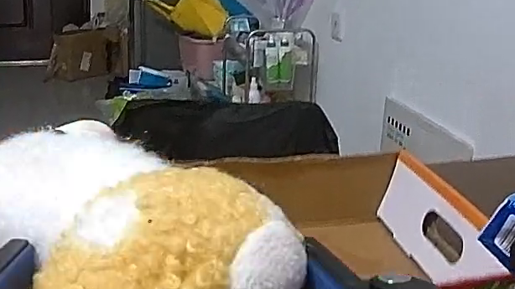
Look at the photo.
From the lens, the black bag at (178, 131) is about 134.2 cm away.
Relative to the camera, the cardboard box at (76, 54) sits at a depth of 423.7 cm.
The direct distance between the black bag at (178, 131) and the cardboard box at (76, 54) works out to 298.4 cm.
